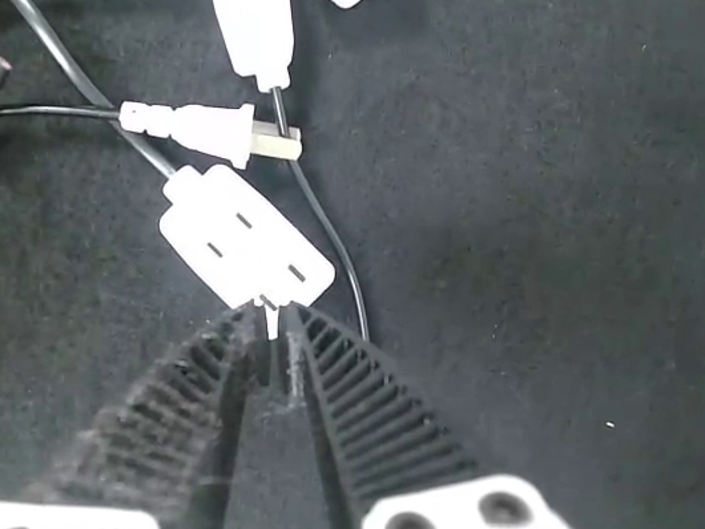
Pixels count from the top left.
depth gap the point at (673,309) vs the flat socket at (245,239) - 44 mm.
the point at (260,60) distance from lens - 172 mm.
sensor-to-point at (697,322) distance - 218 mm.
sensor-to-point at (612,342) distance - 214 mm.
